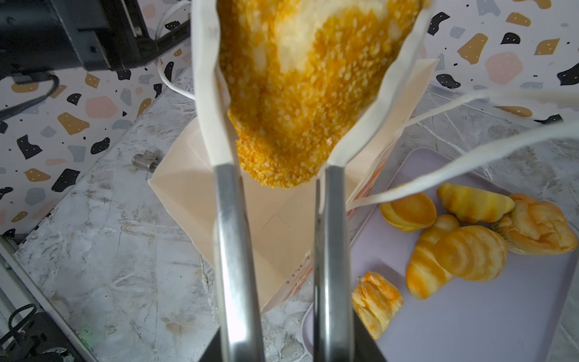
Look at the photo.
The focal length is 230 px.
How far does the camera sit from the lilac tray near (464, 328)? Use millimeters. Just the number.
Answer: 318
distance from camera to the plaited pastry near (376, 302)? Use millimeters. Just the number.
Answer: 302
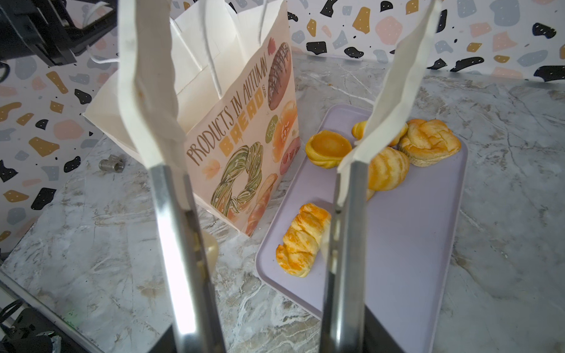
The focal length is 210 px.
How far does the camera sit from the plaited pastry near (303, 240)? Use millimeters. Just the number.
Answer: 326
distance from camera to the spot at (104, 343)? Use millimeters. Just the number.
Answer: 347
